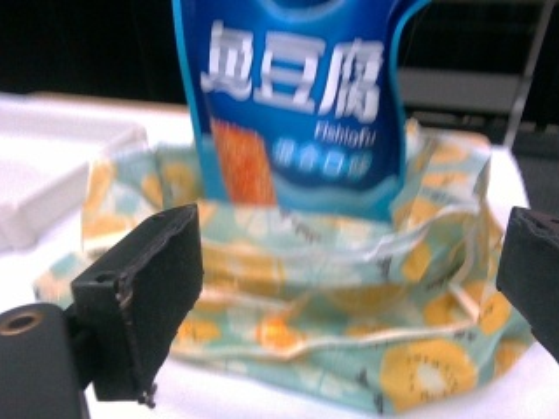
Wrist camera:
Input: Compute the depth of point [463, 154] in camera coordinates. Round it.
Output: Looks like 23 centimetres.
Input: Calculate the distance from point [531, 337] to point [358, 171]. Round it.
Output: Roughly 13 centimetres.
Input: Work out how far point [107, 285] is from the camera's viewpoint. Round it.
Output: 6 centimetres from the camera.
Input: How long would a straight line from point [320, 164] to point [107, 285] be? Round it.
Output: I get 16 centimetres.
Input: How far are point [338, 257] and point [213, 311] from each other? Round it.
Output: My estimate is 10 centimetres.
Input: depth of point [358, 171]
Round it.
Output: Its depth is about 20 centimetres.
Input: Which of the two, point [338, 257] or point [531, 337], is further from the camera?
Output: That would be point [531, 337].
